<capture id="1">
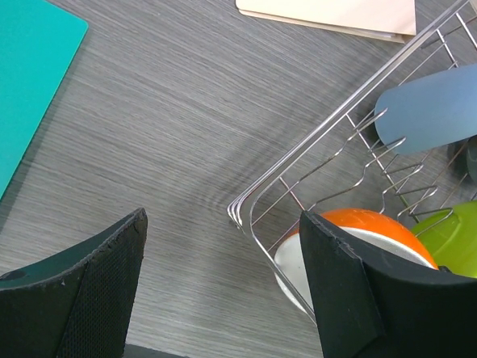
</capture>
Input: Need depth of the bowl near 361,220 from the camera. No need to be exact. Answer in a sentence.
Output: Measured from the camera, the bowl near 361,220 is 204 millimeters away.
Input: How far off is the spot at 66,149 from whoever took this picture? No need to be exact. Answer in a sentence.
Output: The spot at 66,149 has a depth from the camera of 269 millimeters.
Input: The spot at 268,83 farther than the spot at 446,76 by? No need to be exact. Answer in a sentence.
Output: Compared with the spot at 446,76, the spot at 268,83 is farther from the lens by 53 millimeters.
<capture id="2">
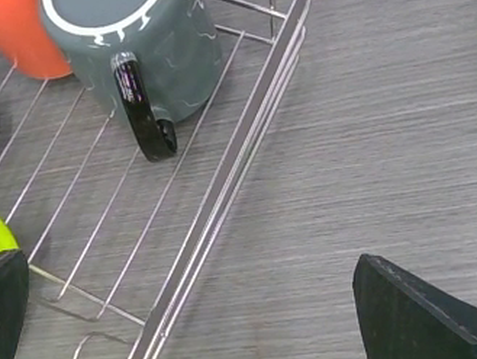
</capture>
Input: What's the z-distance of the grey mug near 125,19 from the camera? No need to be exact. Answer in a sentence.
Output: From the viewpoint of this photo, the grey mug near 125,19 is 282 millimeters away.
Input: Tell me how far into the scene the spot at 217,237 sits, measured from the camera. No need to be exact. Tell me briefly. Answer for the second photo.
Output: The spot at 217,237 is at a depth of 353 millimeters.
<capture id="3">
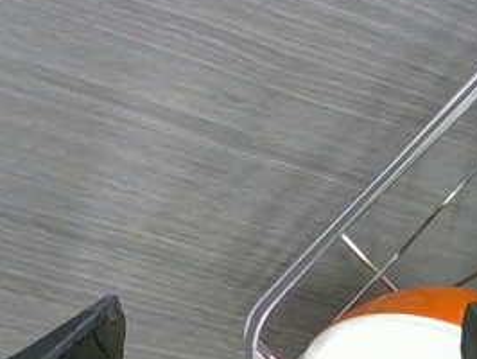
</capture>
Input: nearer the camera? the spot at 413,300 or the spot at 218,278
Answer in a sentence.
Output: Looking at the spot at 413,300 and the spot at 218,278, what sits nearer the lens is the spot at 413,300.
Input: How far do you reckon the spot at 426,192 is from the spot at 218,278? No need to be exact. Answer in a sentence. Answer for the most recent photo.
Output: The actual distance between the spot at 426,192 and the spot at 218,278 is close to 116 millimeters.
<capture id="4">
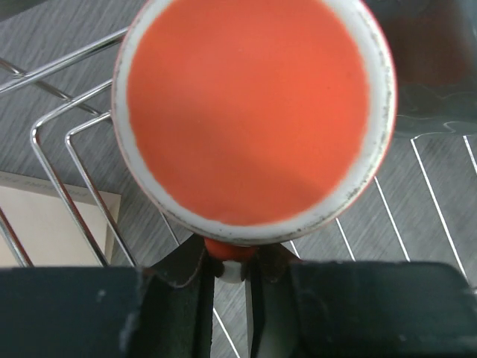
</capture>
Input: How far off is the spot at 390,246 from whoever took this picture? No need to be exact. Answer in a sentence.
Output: From where the picture was taken, the spot at 390,246 is about 205 millimeters away.
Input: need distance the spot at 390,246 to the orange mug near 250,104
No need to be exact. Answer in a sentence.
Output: In the real scene, the spot at 390,246 and the orange mug near 250,104 are separated by 174 millimeters, point to point.
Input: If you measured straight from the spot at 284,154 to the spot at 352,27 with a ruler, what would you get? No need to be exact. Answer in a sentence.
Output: A straight line from the spot at 284,154 to the spot at 352,27 would be 39 millimeters long.
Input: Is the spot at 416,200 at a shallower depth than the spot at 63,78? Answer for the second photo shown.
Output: Yes
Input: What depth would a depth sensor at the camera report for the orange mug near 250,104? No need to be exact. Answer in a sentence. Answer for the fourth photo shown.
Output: The orange mug near 250,104 has a depth from the camera of 82 millimeters.
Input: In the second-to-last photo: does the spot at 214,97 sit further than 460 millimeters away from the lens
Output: No
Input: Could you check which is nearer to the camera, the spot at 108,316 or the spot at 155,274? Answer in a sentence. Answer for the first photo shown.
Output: Comparing how far the spot at 108,316 and the spot at 155,274 are from the camera, the nearer is the spot at 108,316.
